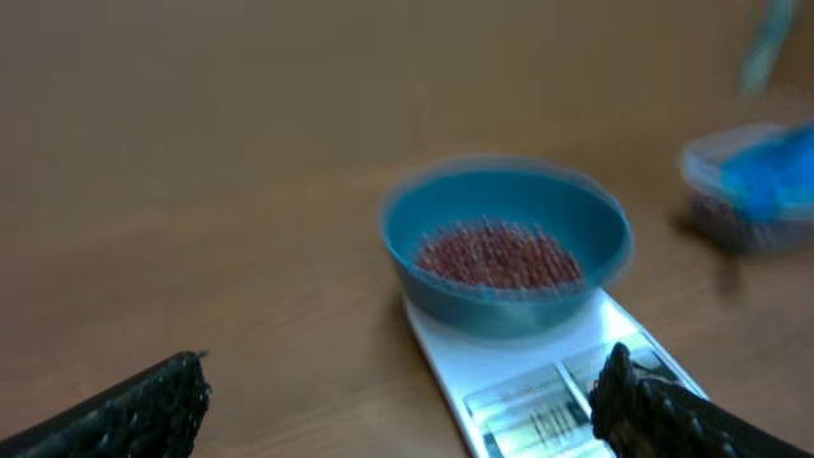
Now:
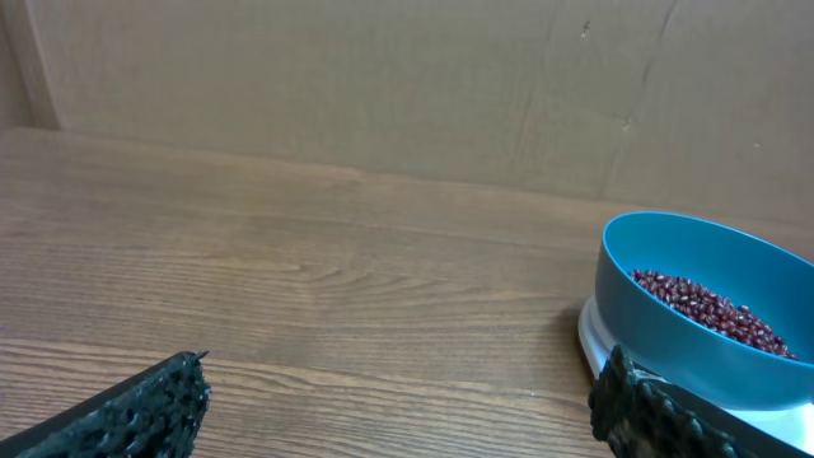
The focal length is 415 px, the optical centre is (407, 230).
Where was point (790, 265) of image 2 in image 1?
[557, 183]
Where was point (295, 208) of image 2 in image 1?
[84, 292]
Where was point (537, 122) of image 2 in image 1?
[330, 105]
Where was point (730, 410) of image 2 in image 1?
[532, 345]
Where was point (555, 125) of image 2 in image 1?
[349, 102]
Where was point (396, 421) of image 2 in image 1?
out of view
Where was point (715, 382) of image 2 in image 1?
[504, 332]
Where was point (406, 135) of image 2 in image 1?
[199, 162]
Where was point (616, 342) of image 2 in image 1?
[429, 319]
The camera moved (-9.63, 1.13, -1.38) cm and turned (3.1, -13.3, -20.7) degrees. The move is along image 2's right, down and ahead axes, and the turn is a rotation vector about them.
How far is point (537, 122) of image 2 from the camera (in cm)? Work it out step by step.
Same point in image 1: (330, 105)
Lens distortion: small
With the camera's turn undone = (330, 105) rotated by (-3.1, 13.3, 20.7) degrees = (470, 128)
Parallax in x = 470 − 537 = -67 px
Pixels from centre = 470 − 407 = 63 px
Depth = (focal length × move right − pixels from centre × move ahead) ÷ parallax = (415 × (-9.63) − 63 × (-1.38)) ÷ (-67) = (-3996.45 − (-86.94)) ÷ (-67) = -3909.51 ÷ (-67) = 58.4 cm
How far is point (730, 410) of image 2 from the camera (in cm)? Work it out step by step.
Same point in image 1: (532, 345)
Lens distortion: small
With the camera's turn undone = (532, 345) rotated by (-3.1, 13.3, 20.7) degrees = (587, 441)
Parallax in x = 587 − 730 = -143 px
Pixels from centre = 587 − 407 = 180 px
Depth = (focal length × move right − pixels from centre × move ahead) ÷ parallax = (415 × (-9.63) − 180 × (-1.38)) ÷ (-143) = (-3996.45 − (-248.4)) ÷ (-143) = -3748.05 ÷ (-143) = 26.2 cm
